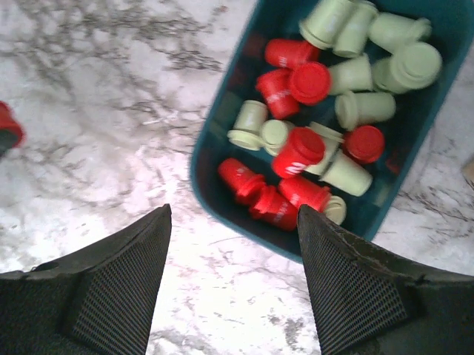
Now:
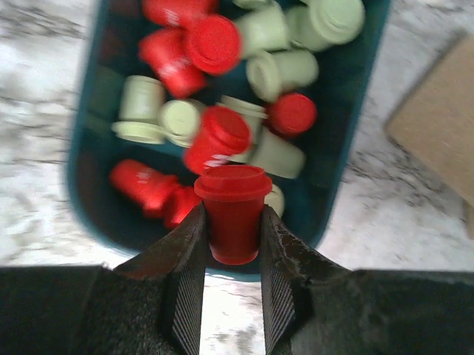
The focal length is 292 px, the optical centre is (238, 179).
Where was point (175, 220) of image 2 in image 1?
[257, 208]
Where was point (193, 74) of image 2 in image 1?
[290, 102]
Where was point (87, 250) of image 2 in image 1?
[190, 219]
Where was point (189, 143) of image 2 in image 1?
[277, 152]
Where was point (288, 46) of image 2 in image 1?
[372, 89]
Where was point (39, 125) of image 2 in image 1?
[181, 126]
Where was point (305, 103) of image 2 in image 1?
[375, 134]
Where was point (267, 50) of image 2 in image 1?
[353, 90]
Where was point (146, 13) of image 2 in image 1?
[266, 57]
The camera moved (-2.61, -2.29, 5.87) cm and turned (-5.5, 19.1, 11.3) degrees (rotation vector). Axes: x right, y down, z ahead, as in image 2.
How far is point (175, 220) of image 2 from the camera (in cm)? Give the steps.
Match in image 1: (257, 208)
Lens distortion: small
Without the rotation = (257, 208) rotated by (5.5, -19.1, -11.3) degrees = (161, 186)
Shift in y = 186 − 220 = -34 px
Pixels from centre = 186 − 179 = 7 px
Depth = (focal length × move down − pixels from centre × move ahead) ÷ shift = (292 × (-2.29) − 7 × 5.87) ÷ (-34) = (-668.68 − 41.09) ÷ (-34) = -709.77 ÷ (-34) = 20.9 cm
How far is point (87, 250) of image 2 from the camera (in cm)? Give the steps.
Match in image 1: (190, 219)
Lens distortion: small
Without the rotation = (190, 219) rotated by (5.5, -19.1, -11.3) degrees = (89, 213)
Shift in y = 213 − 250 = -37 px
Pixels from centre = 213 − 179 = 34 px
Depth = (focal length × move down − pixels from centre × move ahead) ÷ shift = (292 × (-2.29) − 34 × 5.87) ÷ (-37) = (-668.68 − 199.58) ÷ (-37) = -868.26 ÷ (-37) = 23.5 cm
